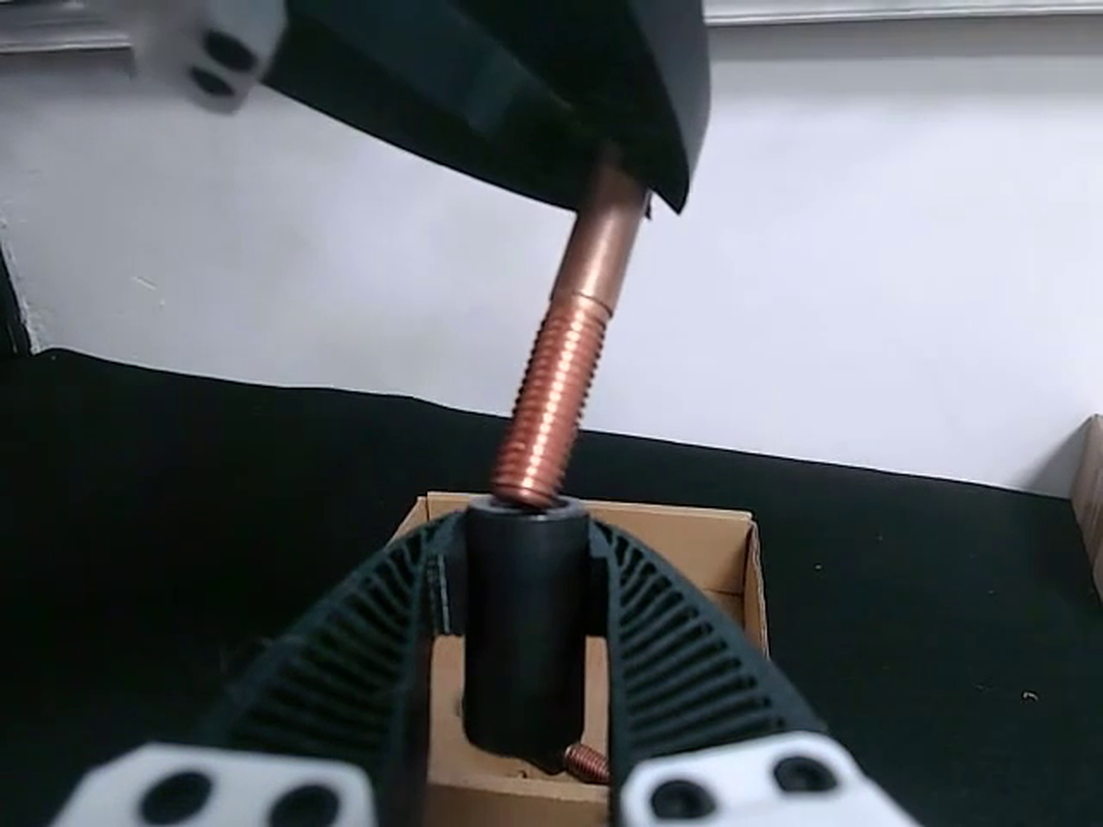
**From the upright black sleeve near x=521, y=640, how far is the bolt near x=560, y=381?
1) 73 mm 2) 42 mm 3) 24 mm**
2)

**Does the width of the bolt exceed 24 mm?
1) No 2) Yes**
1)

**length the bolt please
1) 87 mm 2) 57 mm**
2)

